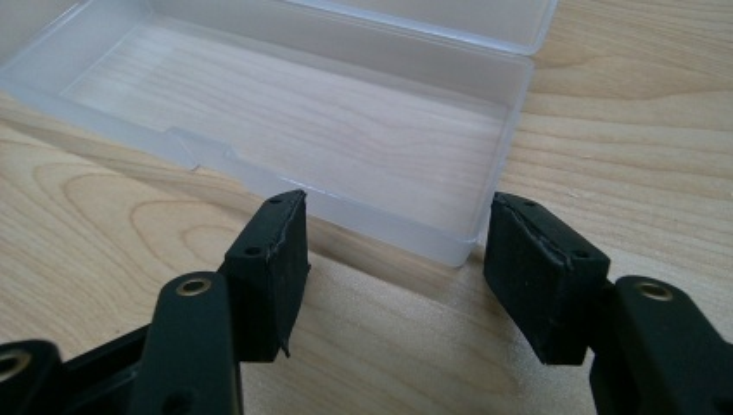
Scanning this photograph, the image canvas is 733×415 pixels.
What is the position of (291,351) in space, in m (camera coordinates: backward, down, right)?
(-0.099, 0.038, -0.020)

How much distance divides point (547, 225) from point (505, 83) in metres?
0.081

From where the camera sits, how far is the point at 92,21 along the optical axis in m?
0.171

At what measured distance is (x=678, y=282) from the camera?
0.341ft

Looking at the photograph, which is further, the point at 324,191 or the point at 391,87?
the point at 391,87

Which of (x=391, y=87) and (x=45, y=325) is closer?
(x=45, y=325)

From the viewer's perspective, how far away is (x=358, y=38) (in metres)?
0.151

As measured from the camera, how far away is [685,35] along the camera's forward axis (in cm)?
15.2

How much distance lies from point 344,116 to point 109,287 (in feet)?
0.307

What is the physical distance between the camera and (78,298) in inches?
4.33

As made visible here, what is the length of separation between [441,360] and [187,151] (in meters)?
0.106

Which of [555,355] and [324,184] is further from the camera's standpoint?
[324,184]

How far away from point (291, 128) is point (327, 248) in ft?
0.164

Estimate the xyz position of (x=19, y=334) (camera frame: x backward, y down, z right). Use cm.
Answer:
(-10.6, 3.6, -9.8)

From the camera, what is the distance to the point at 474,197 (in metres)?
0.120

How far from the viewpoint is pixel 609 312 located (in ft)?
0.215

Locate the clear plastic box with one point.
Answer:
[286,121]

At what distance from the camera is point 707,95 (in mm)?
136
